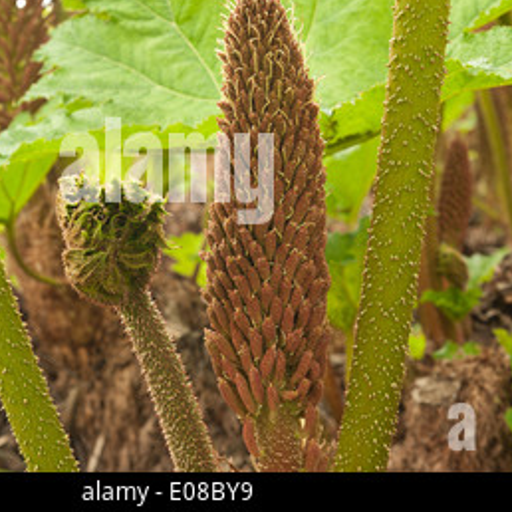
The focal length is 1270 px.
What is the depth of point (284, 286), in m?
1.140
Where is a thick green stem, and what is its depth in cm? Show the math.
Position in the image: (167, 385)
Edges: (131, 294), (201, 471)
Size in pixels = √((201 - 131)² + (471 - 294)²) = 190 px
Actual size ≈ 18.8 cm
Distance = focal length · actual size / size in pixels = 1270 · 18.8 / 190 = 125.7 cm
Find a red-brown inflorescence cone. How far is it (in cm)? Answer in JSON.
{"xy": [272, 249], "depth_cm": 113.8}
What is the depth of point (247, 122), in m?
1.141
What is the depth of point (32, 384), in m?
1.218
